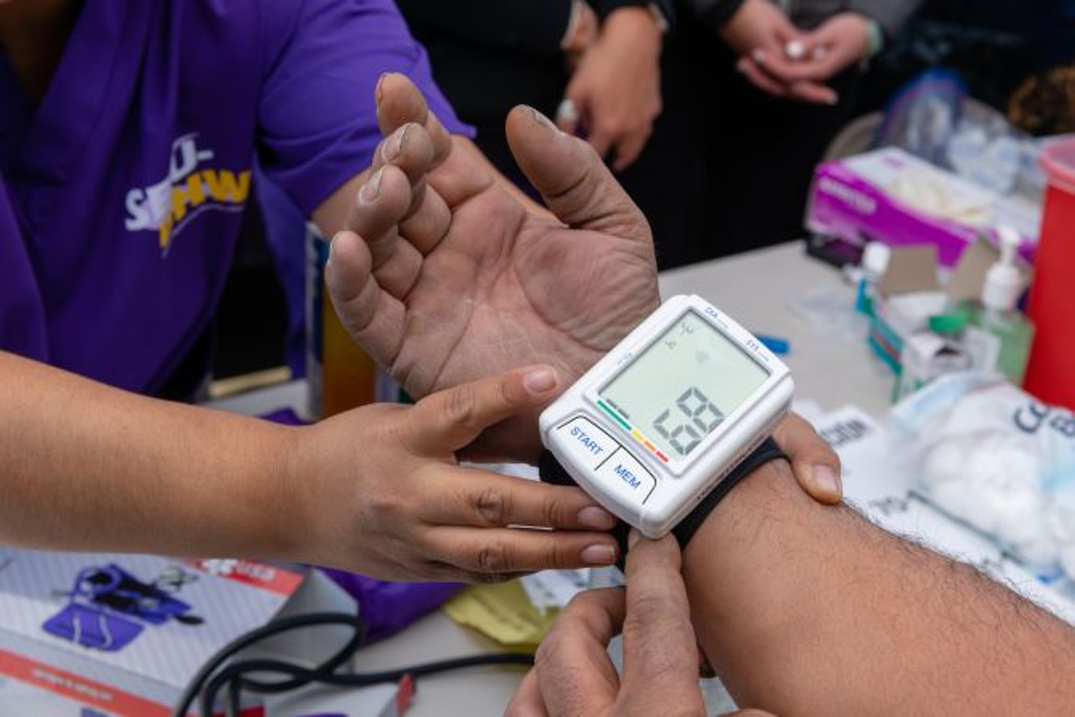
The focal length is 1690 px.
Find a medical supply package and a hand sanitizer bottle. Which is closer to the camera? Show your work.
Medical supply package: pixel (912, 206), depth ≈ 169.1 cm
Hand sanitizer bottle: pixel (1003, 315), depth ≈ 148.0 cm
Compare the depths: 148.0 < 169.1
Closer: hand sanitizer bottle
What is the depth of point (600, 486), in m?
1.018
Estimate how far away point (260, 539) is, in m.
1.064
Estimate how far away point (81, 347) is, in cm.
129.9
